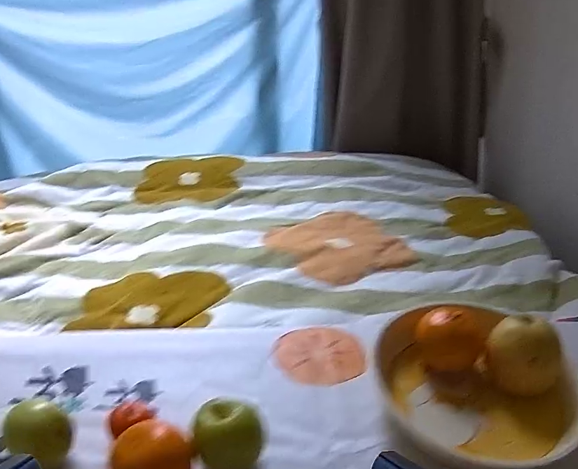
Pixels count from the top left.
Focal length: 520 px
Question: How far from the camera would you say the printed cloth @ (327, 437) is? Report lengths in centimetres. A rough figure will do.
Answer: The camera is 37 cm from the printed cloth @ (327, 437).

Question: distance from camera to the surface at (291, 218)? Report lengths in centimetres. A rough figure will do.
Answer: That's 113 cm.

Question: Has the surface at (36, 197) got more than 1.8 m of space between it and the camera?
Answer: no

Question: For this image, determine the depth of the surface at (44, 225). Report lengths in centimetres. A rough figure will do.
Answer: About 109 cm.

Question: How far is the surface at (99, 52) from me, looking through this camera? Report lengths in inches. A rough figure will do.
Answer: The surface at (99, 52) sits about 60 in away.

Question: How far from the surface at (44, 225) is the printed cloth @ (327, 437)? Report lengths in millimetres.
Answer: It comes to 938 mm.

